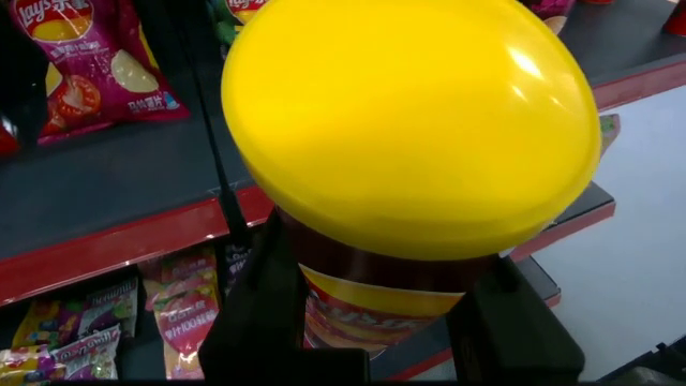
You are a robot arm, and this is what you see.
Q1. quick q: the point at [196, 71] farther from cam than the point at [104, 72]?
1: No
2: Yes
A1. 2

Q2. Guess how far the point at [654, 281] is from the lens.
1: 230.7 centimeters
2: 137.2 centimeters
3: 387.9 centimeters
A2. 2

Q3. How far is the point at [104, 72] away from the point at [56, 316]?
1: 265.1 centimeters
2: 56.3 centimeters
3: 122.1 centimeters
4: 575.3 centimeters
A3. 2

